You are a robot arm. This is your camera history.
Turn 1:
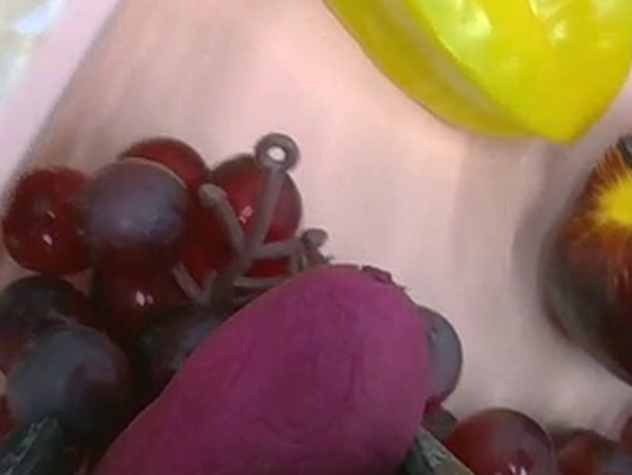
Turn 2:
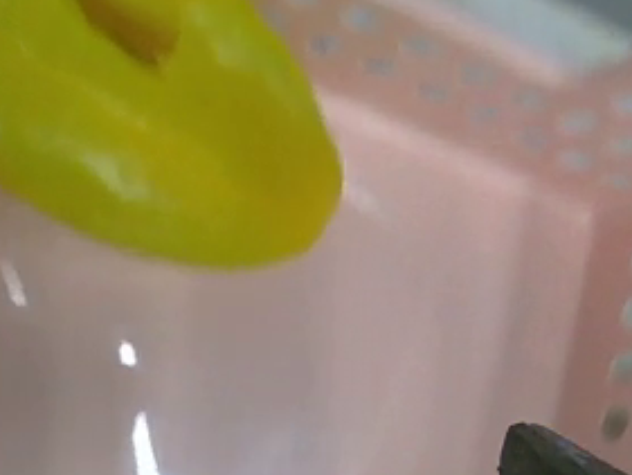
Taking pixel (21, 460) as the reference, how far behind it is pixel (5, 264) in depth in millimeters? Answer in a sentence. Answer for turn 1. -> Behind pixel (21, 460), at a greater camera distance, sits pixel (5, 264), by 73 mm.
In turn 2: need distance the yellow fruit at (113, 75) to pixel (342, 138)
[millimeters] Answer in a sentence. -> The straight-line distance between the yellow fruit at (113, 75) and pixel (342, 138) is 88 mm.
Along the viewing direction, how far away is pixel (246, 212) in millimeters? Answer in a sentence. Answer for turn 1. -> The estimated depth of pixel (246, 212) from the camera is 167 mm.
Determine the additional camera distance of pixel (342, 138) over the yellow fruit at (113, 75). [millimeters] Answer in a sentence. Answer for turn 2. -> Taking the yellow fruit at (113, 75) as the reference, pixel (342, 138) is farther away by 78 mm.
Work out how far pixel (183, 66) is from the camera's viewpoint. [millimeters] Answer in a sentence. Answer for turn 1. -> In camera coordinates, pixel (183, 66) has a depth of 217 mm.
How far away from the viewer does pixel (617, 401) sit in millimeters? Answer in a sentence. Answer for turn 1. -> The z-distance from the camera to pixel (617, 401) is 260 mm.
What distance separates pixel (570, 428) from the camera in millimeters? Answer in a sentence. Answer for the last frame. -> Pixel (570, 428) appears at a camera distance of 260 mm.
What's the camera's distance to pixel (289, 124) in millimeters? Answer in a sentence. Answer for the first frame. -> Looking through the camera, pixel (289, 124) is about 226 mm away.
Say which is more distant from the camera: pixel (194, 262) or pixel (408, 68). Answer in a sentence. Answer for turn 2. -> Of the pair pixel (194, 262) and pixel (408, 68), the one farther out is pixel (408, 68).
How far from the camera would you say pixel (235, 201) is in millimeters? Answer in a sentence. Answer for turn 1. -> The image puts pixel (235, 201) at a depth of 168 mm.
